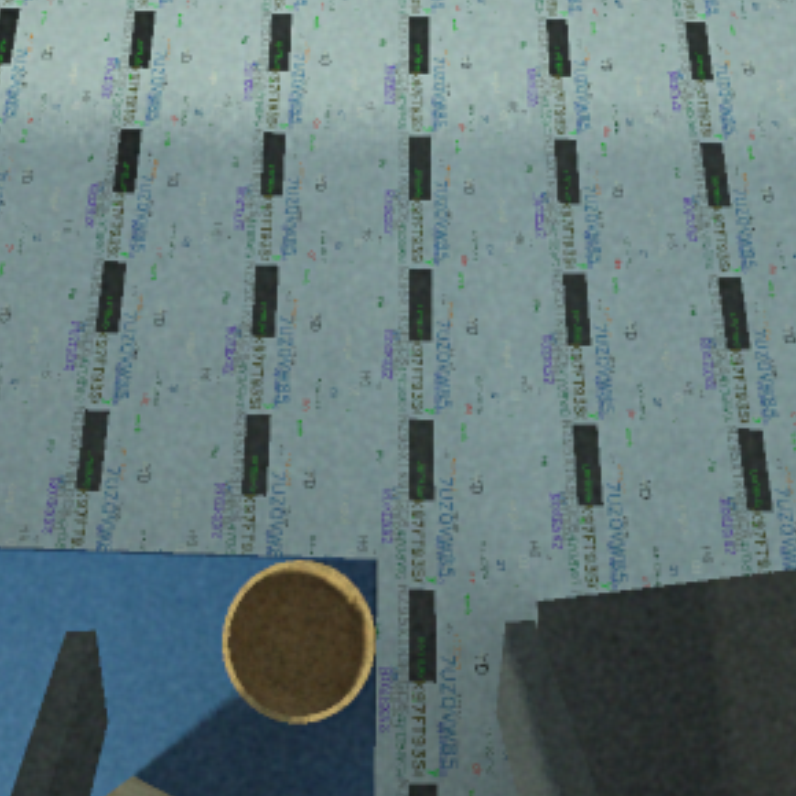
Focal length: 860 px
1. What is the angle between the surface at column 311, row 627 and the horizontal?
approximately 0 degrees
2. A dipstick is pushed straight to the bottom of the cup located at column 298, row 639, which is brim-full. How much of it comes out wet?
approximately 6.9 centimetres
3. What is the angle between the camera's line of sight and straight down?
approximately 15 degrees
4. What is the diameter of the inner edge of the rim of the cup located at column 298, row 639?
approximately 7.4 centimetres
